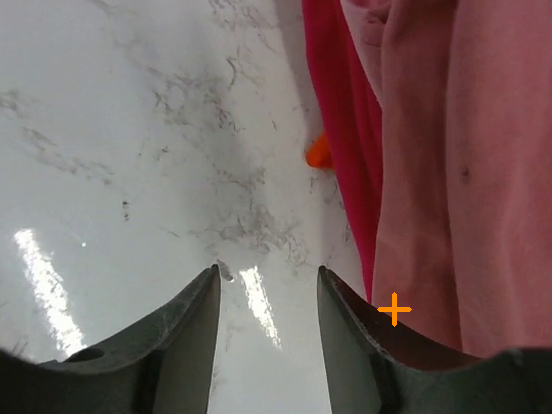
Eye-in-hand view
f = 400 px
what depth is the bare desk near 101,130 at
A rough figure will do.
174 millimeters.
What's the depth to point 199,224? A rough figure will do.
192 millimeters.
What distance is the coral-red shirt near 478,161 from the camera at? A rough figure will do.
109 millimeters.
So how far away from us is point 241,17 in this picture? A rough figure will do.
182 millimeters.
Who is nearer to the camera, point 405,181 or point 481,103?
Point 481,103.
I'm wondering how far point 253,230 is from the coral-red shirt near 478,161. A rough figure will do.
114 millimeters.
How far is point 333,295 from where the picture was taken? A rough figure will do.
114 millimeters.
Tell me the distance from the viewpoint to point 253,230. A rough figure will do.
199 millimeters.
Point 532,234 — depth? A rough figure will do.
124 millimeters.
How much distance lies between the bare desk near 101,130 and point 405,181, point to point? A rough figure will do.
128 millimeters.
